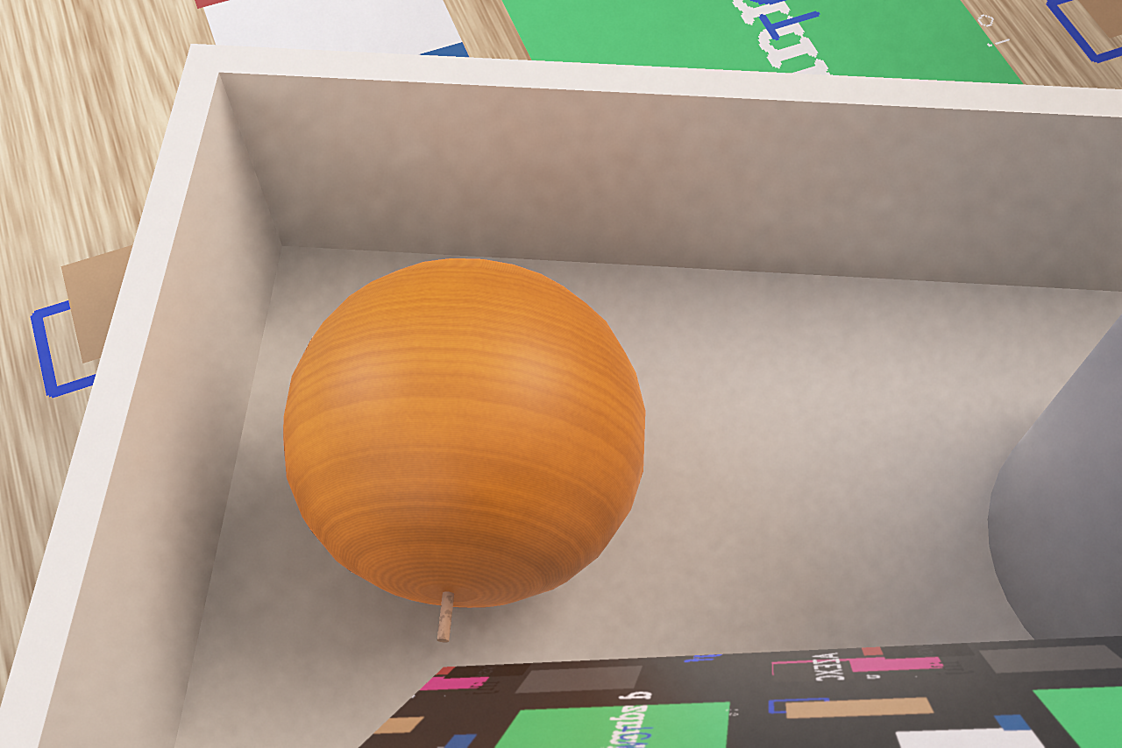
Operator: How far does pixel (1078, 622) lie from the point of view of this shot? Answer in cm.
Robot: 26.7
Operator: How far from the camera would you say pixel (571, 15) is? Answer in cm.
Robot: 39.0
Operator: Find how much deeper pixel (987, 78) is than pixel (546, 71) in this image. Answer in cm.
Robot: 9.7
